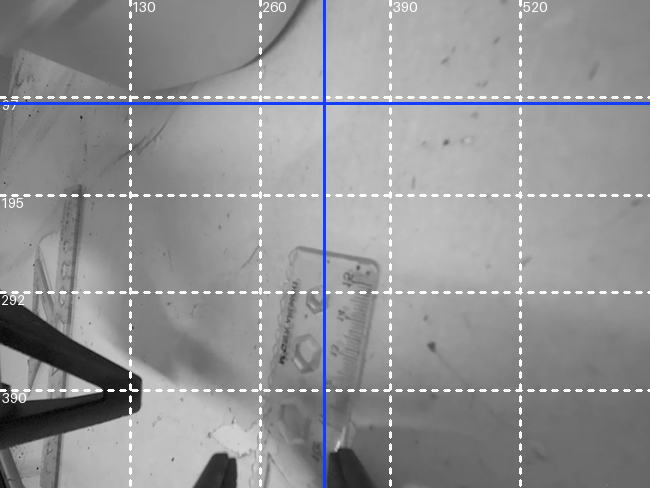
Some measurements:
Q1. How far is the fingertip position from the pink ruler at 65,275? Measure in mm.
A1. 230

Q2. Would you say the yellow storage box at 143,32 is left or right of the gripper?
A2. left

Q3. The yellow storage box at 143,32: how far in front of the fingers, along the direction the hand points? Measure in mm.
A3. 68

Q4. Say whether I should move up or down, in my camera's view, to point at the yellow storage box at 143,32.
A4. up

